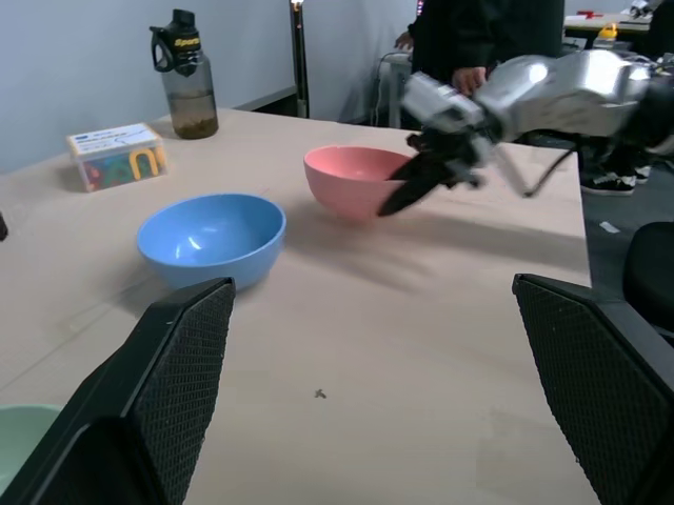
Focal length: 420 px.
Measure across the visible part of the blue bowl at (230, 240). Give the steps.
True span: about 12.4 cm
Edge pixels: (137, 239), (281, 242)
Span in pixels = sqrt((281 - 137)^2 + (242 - 239)^2) = 144 px
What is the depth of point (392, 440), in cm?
25.6
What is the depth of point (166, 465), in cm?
6.5
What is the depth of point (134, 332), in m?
0.07
